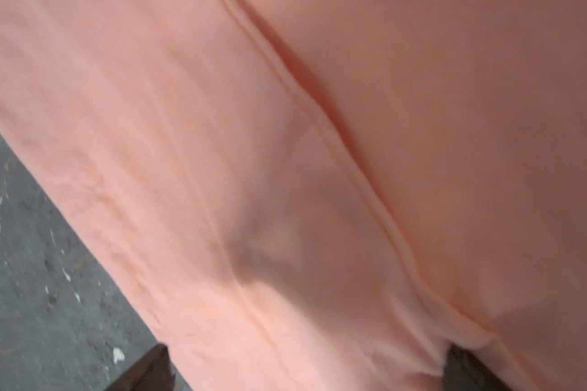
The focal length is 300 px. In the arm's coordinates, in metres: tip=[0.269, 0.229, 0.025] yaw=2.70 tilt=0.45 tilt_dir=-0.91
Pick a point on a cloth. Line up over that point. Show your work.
Cloth: at (382, 89)
Spot straight below the gripper: (318, 336)
Offset right in the image ≈ 0.016 m
Offset up in the image ≈ 0.075 m
Image right, in the arm's axes = (cos(yaw), sin(yaw)) = (cos(2.70), sin(2.70)) = (-0.904, 0.427)
Image up, in the arm's axes = (-sin(yaw), cos(yaw)) = (-0.427, -0.904)
Move = offset right × image right + offset up × image up = 0.016 × (-0.904, 0.427) + 0.075 × (-0.427, -0.904) = (-0.046, -0.061) m
Goal = tip + move = (0.269, 0.229) + (-0.046, -0.061) = (0.223, 0.168) m
Length of the move = √((-0.046)² + (-0.061)²) = 0.076 m
Lined up to begin with (within 0.02 m)? 0.076 ≥ 0.02, so no
